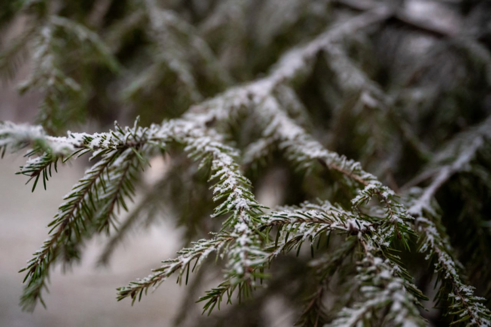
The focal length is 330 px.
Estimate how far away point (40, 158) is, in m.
0.21
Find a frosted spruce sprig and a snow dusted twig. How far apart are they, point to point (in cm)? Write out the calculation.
Frosted spruce sprig: at (84, 195), depth ≈ 23.4 cm
Snow dusted twig: at (380, 294), depth ≈ 17.5 cm
Gap in the image plane ≈ 19.1 cm
Depth gap = 23.4 - 17.5 = 5.9 cm
Straight-line distance = √(gap in the image plane² + depth gap²) = √(19.1² + 5.9²) = 20.0 cm
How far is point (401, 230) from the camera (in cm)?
21.9
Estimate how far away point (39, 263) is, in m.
0.21
